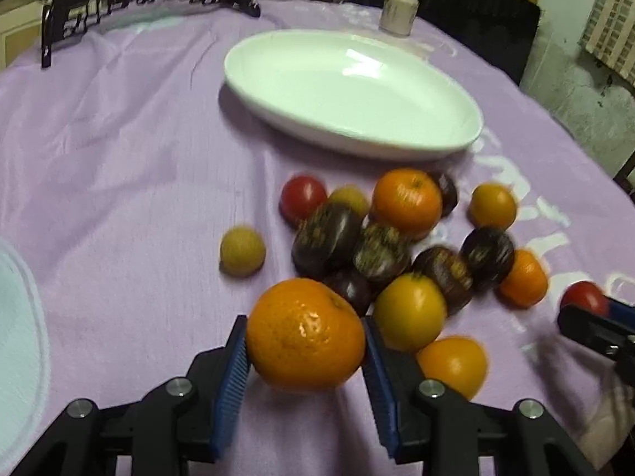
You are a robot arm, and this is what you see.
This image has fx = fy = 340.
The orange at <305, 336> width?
The width across the orange at <305, 336> works out to 3.8cm.
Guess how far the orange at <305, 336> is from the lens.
The estimated depth of the orange at <305, 336> from the camera is 9.9cm.
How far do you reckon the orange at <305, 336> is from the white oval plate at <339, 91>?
Straight-line distance, the orange at <305, 336> to the white oval plate at <339, 91>: 28.8cm.
